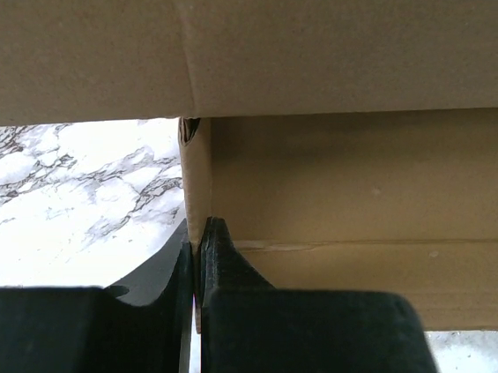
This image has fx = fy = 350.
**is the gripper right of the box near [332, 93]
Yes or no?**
No.

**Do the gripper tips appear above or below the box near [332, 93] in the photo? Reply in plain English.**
The gripper tips appear below the box near [332, 93] in the photo.

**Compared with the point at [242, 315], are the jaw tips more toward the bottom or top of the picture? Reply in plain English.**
The jaw tips are nearer the top of the picture than the point at [242, 315].

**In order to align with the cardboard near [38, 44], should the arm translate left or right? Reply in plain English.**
Left, as far as I can tell.

